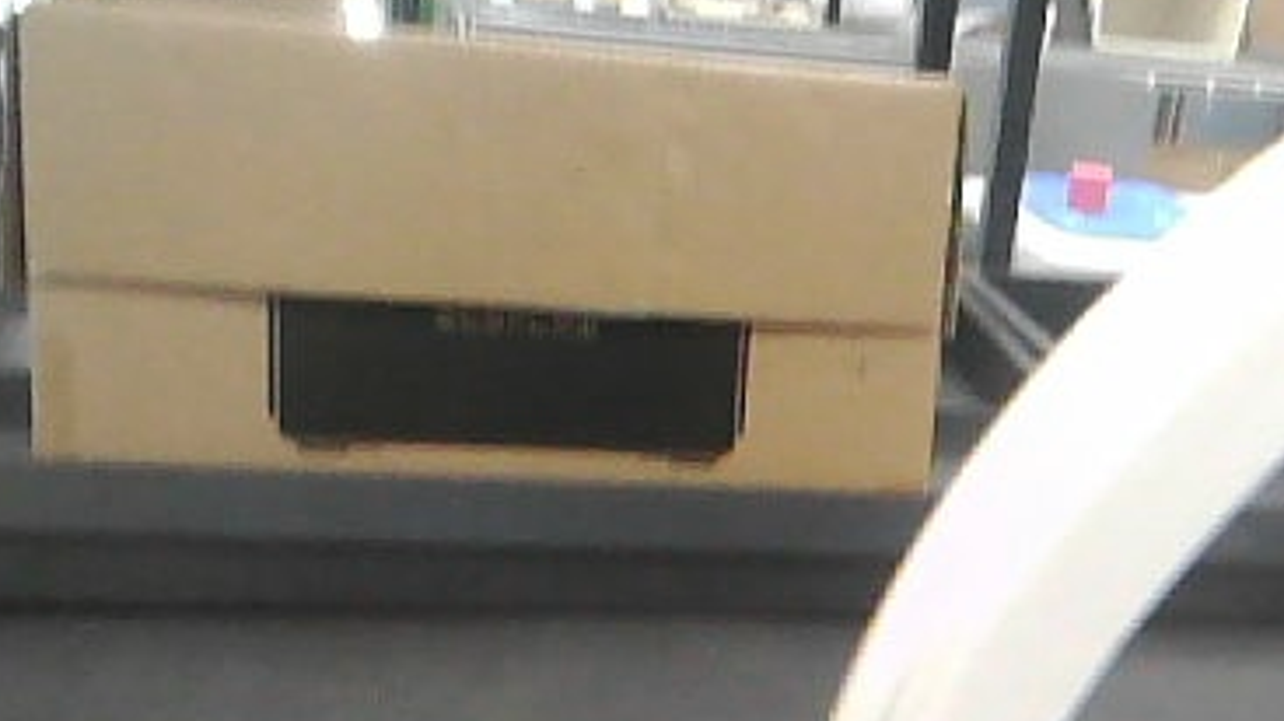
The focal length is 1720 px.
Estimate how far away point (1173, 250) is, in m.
0.088
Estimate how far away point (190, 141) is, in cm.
81.0
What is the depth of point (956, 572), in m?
0.087
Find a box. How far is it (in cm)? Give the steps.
Location: (400, 253)
Endpoints: (30, 228), (948, 288)
Apparent size = sqrt((948 - 30)^2 + (288 - 228)^2) = 920 px
True size ≈ 44.6 cm
Depth = focal length * true size / apparent size = 1720 * 44.6 / 920 = 83.4 cm
